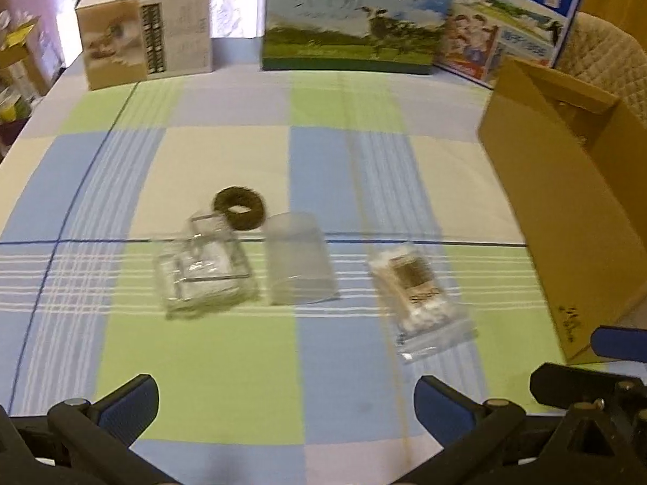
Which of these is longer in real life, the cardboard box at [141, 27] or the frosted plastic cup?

the cardboard box

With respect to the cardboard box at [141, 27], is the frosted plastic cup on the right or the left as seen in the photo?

right

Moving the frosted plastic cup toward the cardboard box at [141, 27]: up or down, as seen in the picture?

up

